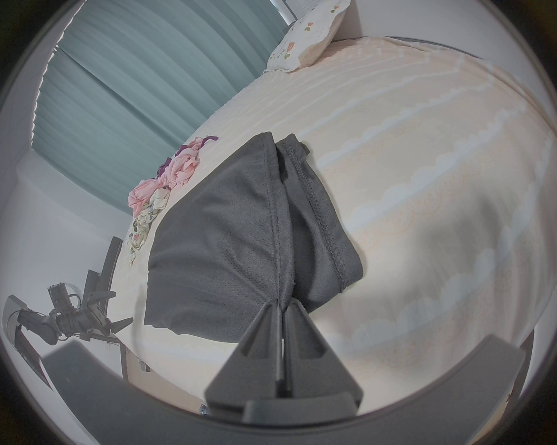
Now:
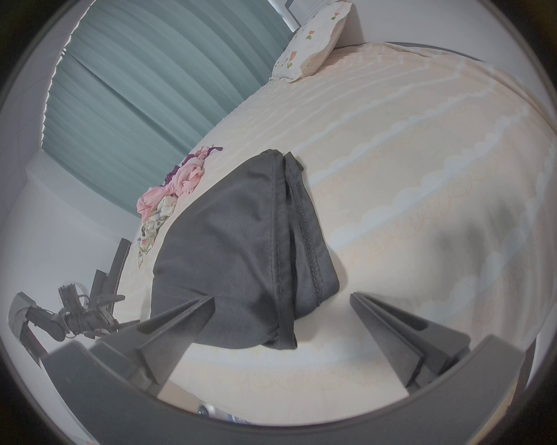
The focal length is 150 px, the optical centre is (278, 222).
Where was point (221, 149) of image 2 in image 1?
[216, 138]
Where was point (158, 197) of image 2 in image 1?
[150, 190]
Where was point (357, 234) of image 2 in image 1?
[379, 211]
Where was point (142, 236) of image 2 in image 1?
[134, 232]
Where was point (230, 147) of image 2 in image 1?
[227, 136]
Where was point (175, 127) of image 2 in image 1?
[166, 121]
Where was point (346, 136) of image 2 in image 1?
[354, 119]
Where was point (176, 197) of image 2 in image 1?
[169, 190]
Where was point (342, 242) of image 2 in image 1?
[364, 220]
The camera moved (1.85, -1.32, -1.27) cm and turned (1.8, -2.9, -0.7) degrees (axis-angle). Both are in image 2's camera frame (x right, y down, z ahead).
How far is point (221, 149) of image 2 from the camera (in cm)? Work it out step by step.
Same point in image 1: (216, 138)
Lens distortion: too large to triangulate
Depth by eye ≈ 45.4 cm
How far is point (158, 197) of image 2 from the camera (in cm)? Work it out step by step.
Same point in image 1: (150, 190)
Lens distortion: too large to triangulate
Depth by eye ≈ 48.0 cm
